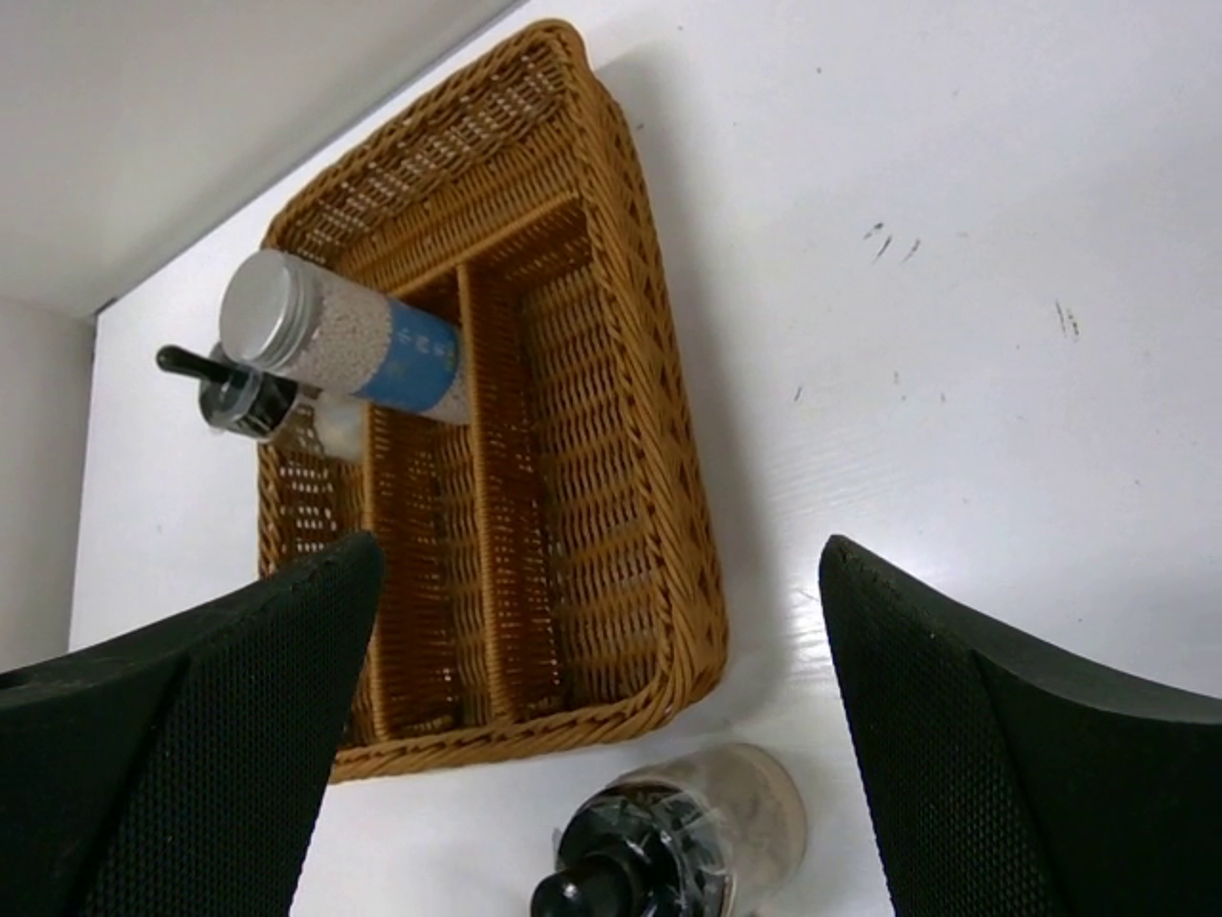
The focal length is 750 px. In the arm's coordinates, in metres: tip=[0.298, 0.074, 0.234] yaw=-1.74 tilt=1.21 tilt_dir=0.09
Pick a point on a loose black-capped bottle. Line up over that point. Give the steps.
Loose black-capped bottle: pixel (669, 841)
Spot straight below the gripper: (898, 607)
Offset right in the picture ≈ -0.052 m
Offset up in the picture ≈ -0.080 m
Picture right, in the arm's axes = (cos(yaw), sin(yaw)) = (cos(-1.74), sin(-1.74)) = (-0.168, -0.986)
Picture up, in the arm's axes = (-sin(yaw), cos(yaw)) = (0.986, -0.168)
Move = offset right × picture right + offset up × picture up = -0.052 × (-0.168, -0.986) + (-0.080) × (0.986, -0.168) = (-0.070, 0.065) m
New position = tip + move = (0.298, 0.074) + (-0.070, 0.065) = (0.228, 0.139) m
Distance to move = √((-0.070)² + 0.065²) = 0.096 m
Lined up before the move (within 0.02 m)? 0.096 ≥ 0.02, so no
